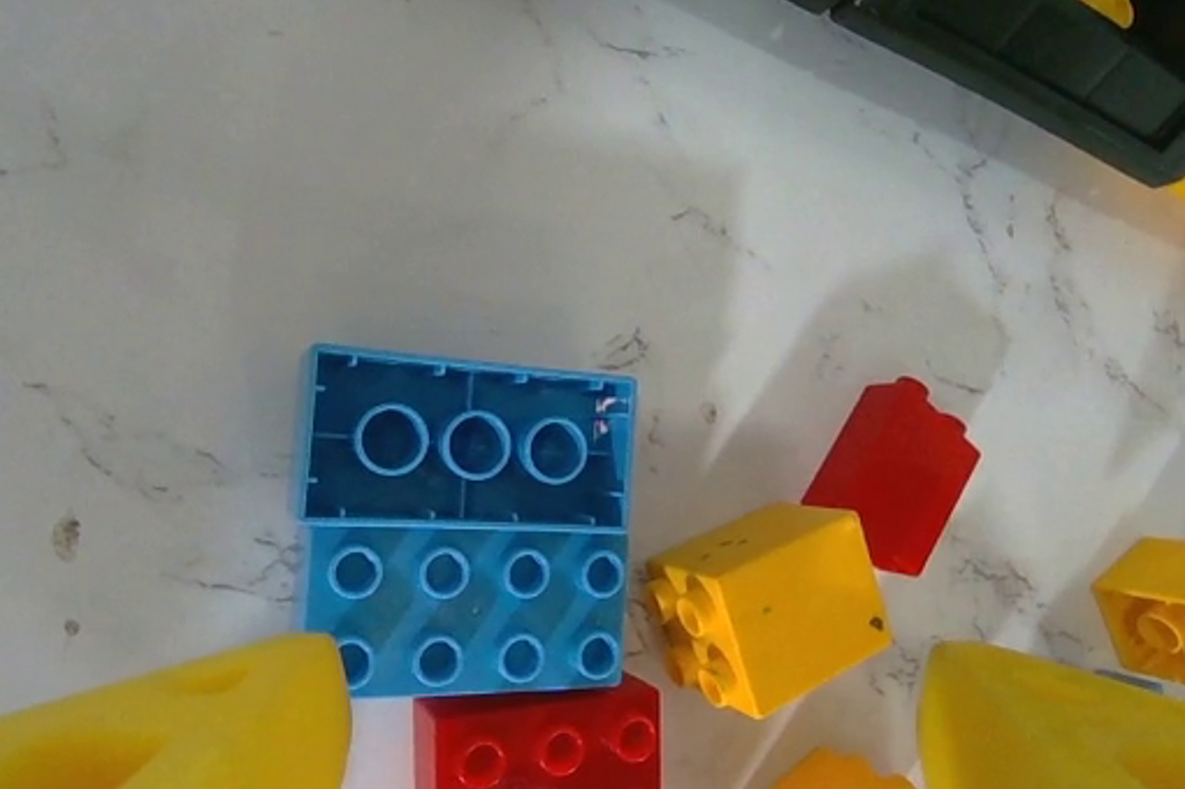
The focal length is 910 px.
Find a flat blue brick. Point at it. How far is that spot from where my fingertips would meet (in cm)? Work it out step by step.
Where the fingertips would meet: pixel (634, 685), depth ≈ 9.5 cm
Flat blue brick: pixel (467, 514), depth ≈ 17.4 cm
Ahead = object depth − fingertip depth = 17.4 − 9.5 = 7.9 cm
Right of the fingertips ≈ -3.1 cm
Down from the fingertips ≈ -0.8 cm
Distance = √(ahead² + right² + down²) = √(7.9² + (-3.1)² + (-0.8)²) = 8.5 cm
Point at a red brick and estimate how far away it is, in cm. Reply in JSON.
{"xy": [536, 778], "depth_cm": 17.5}
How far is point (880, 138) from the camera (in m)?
0.245
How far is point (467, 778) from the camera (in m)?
0.167
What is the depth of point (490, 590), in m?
0.173
